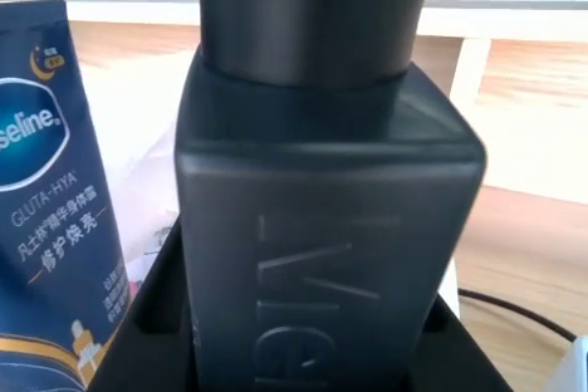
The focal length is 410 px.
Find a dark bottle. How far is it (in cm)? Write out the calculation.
Pixel: (331, 156)
Endpoints: (180, 202), (473, 202)
Size in the image = 473 - 180 = 293 px
Actual size ≈ 3.6 cm
Depth = focal length · actual size / size in the image = 410 · 3.6 / 293 = 5.0 cm
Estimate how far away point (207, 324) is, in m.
0.07
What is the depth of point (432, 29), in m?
0.29
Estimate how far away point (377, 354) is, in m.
0.07
